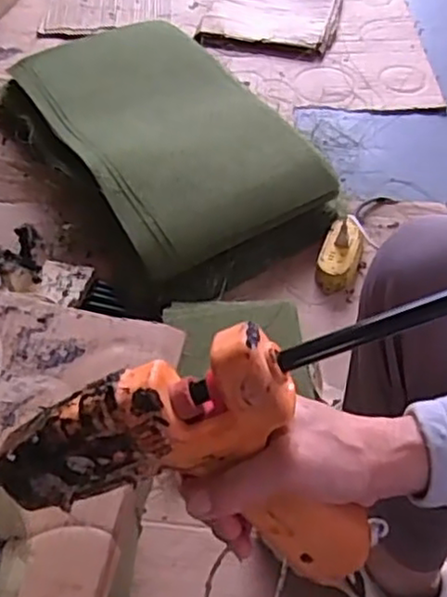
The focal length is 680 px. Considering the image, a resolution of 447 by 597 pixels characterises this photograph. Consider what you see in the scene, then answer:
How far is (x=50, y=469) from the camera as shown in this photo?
354 mm

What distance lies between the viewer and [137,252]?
3.183ft

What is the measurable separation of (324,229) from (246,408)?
2.480ft

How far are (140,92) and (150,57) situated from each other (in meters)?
0.15

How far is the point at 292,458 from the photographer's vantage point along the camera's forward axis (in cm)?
33.8

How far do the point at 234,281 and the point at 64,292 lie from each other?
0.24m

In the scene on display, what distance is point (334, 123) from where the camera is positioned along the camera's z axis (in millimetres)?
1225

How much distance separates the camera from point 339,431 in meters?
0.36

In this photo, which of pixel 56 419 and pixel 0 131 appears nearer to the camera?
pixel 56 419

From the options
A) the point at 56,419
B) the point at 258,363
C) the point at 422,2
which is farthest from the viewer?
the point at 422,2

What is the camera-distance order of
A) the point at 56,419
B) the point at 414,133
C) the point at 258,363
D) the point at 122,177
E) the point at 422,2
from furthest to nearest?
the point at 422,2, the point at 414,133, the point at 122,177, the point at 56,419, the point at 258,363

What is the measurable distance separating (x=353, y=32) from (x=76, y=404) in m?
1.26

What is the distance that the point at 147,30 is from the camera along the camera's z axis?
4.292ft

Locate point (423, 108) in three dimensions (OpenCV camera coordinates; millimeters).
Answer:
(385, -366, 1250)

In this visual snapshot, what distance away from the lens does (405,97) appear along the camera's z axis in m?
1.26

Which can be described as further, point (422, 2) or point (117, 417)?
point (422, 2)

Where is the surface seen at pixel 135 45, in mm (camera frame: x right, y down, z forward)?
(-172, -497, 1302)

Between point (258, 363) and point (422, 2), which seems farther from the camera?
point (422, 2)

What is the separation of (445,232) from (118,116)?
764 mm

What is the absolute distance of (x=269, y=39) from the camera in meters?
1.37

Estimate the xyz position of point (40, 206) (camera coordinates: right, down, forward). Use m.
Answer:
(-0.294, -0.151, 1.113)

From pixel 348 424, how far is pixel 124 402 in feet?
0.39

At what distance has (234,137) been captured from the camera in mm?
1080
